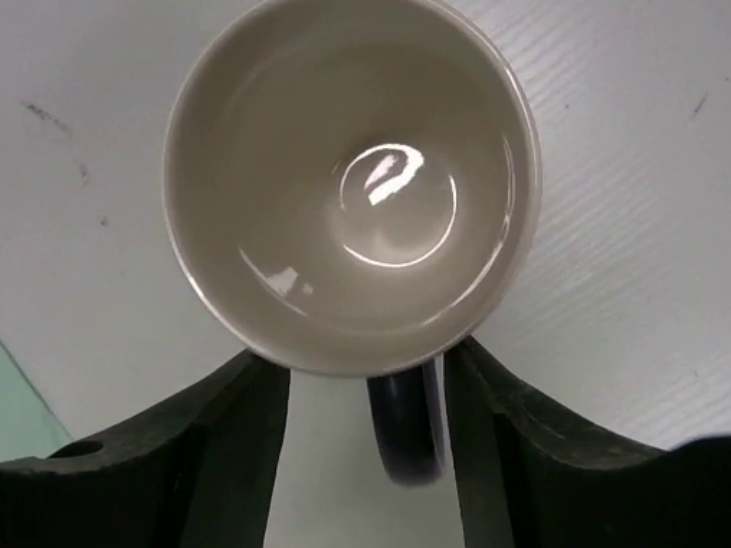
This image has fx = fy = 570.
[request] Camera distance of the cream-lined mug at (353, 171) (centimeters)? Round it. Write numbers in words.
[reply] fifteen centimetres
[request] Checking: how far is the dark handle at (405, 430) from my camera right now (centimeters)? Round it. Write numbers in words.
[reply] fourteen centimetres
[request] How much distance separates the camera from pixel (677, 423) (centimeters)? Round it. Write numbers in words.
[reply] twenty-one centimetres
[request] quick q: pixel (200, 272) farther from cam than pixel (333, 541)? Return a boolean.
[reply] false
